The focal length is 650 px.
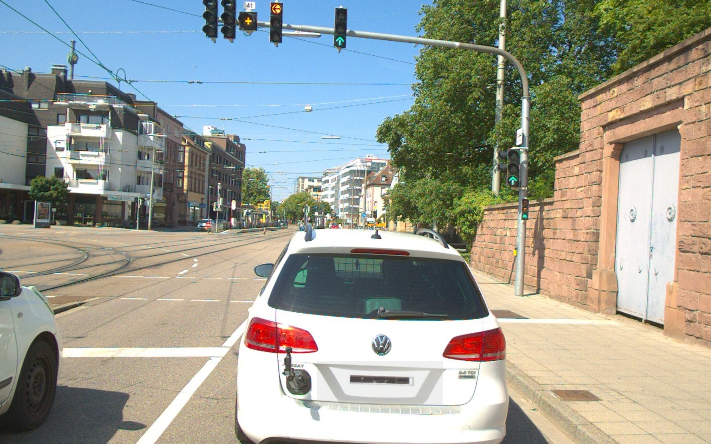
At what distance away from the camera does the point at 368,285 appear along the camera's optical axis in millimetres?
3732

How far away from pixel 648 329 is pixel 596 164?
3.46 meters

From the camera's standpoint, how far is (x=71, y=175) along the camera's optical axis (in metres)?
69.7

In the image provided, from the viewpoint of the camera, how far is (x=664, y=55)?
9.59 metres

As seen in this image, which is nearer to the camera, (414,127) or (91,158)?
(414,127)

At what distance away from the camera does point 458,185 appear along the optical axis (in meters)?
38.1

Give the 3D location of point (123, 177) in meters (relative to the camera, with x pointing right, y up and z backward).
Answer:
(-25.18, 4.57, -70.73)

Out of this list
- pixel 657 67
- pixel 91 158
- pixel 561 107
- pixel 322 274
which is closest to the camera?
pixel 322 274

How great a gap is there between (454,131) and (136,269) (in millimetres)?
14028

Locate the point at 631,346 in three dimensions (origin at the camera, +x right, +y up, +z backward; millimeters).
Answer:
(3397, -1457, -8031)

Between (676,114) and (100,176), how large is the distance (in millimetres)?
66354

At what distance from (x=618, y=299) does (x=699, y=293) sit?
2.97 meters

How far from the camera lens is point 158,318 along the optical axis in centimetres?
970

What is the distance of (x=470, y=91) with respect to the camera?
81.6 ft

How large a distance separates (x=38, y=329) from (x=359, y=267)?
92.7 inches

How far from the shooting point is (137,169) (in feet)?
246

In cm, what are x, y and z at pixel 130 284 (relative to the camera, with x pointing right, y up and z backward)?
(-499, -132, -1445)

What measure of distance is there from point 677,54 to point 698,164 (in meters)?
1.68

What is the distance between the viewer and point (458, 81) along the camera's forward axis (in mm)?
23576

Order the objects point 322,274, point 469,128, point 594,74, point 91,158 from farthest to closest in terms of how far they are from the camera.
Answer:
point 91,158
point 469,128
point 594,74
point 322,274

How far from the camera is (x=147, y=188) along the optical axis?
75.1 m

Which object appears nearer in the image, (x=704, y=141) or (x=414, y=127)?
(x=704, y=141)

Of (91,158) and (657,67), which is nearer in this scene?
(657,67)
